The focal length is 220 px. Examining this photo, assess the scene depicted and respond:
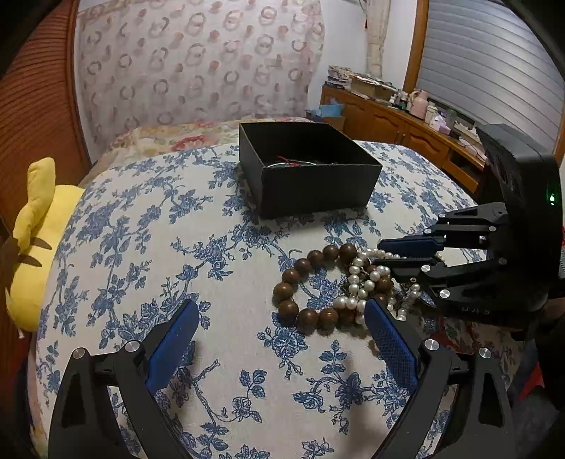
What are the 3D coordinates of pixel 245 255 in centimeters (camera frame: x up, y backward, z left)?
(-1.3, -17.7, 3.1)

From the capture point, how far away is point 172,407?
90mm

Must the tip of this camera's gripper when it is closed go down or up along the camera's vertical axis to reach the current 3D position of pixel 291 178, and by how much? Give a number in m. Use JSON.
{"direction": "up", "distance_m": 0.087}

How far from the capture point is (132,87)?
1189 millimetres

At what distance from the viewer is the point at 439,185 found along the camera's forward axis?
328 millimetres

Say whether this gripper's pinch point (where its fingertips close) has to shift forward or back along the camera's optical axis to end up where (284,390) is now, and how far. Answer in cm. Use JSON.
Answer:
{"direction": "back", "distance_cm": 2.1}

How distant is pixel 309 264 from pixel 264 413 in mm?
112

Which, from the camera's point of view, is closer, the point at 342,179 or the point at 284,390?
the point at 284,390

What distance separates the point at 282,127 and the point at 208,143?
34.95 inches

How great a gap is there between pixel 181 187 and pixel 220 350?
19.2 centimetres

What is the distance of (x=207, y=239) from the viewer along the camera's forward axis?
185 mm

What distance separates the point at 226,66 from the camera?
143.3 cm

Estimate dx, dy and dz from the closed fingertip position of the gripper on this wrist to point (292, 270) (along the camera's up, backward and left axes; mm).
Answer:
(13, -28, -8)

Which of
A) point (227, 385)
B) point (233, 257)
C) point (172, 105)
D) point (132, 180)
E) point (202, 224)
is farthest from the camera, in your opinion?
point (172, 105)

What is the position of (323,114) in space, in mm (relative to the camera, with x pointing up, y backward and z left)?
(1119, -1680, -366)

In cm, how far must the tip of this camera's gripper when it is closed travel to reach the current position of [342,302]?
4.3

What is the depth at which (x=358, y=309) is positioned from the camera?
0.444ft

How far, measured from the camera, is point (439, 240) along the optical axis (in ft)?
0.479

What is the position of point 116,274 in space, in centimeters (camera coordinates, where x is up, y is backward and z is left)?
(-3.0, -14.7, 14.4)

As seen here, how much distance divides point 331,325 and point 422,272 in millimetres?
74

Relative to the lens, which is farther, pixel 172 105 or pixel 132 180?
pixel 172 105

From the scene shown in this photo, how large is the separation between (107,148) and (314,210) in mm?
1328

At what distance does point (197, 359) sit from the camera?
116 millimetres

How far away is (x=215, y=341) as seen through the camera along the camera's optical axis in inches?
4.97

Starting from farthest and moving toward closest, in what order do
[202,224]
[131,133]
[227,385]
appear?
[131,133] → [202,224] → [227,385]

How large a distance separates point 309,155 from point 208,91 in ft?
6.188
